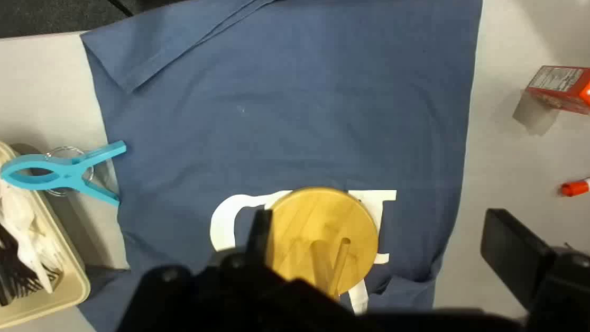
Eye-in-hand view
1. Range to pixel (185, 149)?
Around 0.470 m.
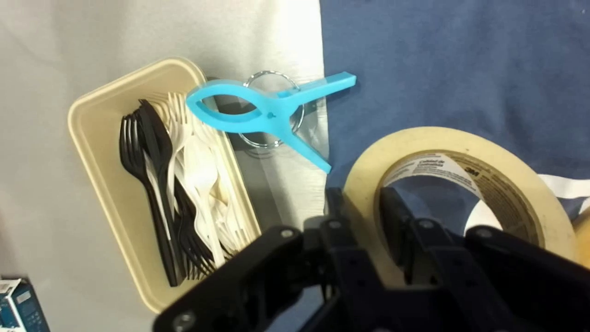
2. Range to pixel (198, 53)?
Around 0.295 m.
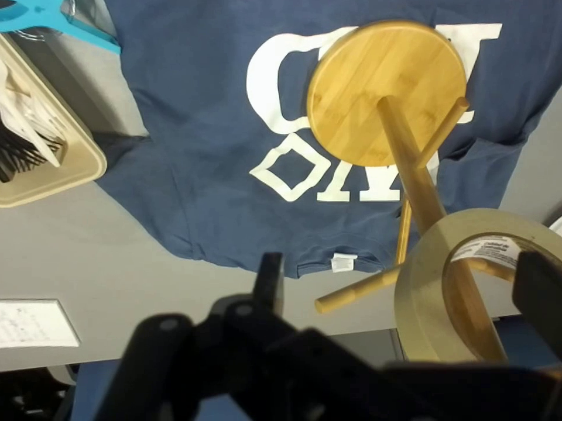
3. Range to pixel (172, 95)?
Around 0.431 m.
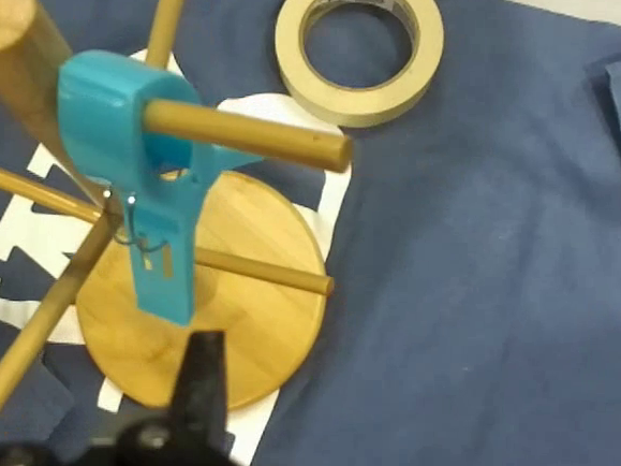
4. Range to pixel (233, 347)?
Around 0.477 m.
